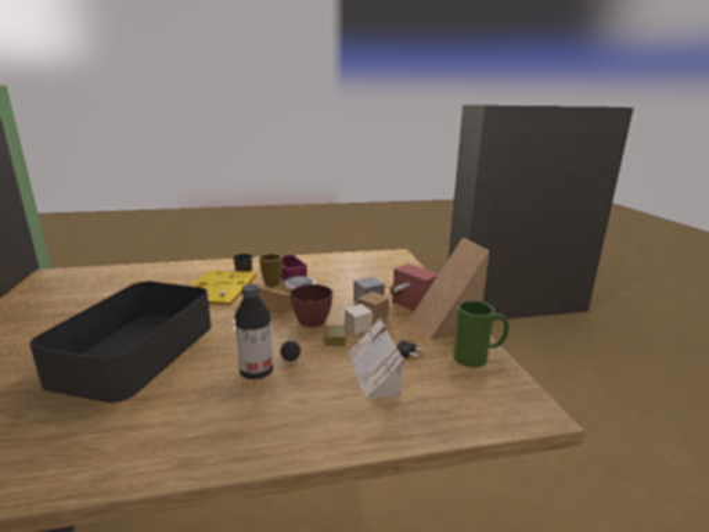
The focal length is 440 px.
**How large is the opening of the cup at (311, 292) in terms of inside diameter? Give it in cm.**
about 9.1 cm

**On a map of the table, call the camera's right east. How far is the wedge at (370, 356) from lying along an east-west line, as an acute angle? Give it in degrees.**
about 78 degrees

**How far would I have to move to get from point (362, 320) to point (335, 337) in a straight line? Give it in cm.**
about 7.7 cm

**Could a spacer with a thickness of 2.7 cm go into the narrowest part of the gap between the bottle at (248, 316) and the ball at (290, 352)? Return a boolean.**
false

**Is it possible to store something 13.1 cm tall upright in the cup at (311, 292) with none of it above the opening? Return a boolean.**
false

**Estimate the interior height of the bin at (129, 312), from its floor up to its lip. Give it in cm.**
about 8.1 cm

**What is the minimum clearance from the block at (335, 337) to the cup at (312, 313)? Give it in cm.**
about 2.7 cm

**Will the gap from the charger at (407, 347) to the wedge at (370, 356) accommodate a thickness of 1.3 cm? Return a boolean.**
true

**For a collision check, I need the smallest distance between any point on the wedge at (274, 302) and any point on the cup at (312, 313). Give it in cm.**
about 3.0 cm

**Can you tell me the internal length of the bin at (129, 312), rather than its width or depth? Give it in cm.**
about 28.5 cm

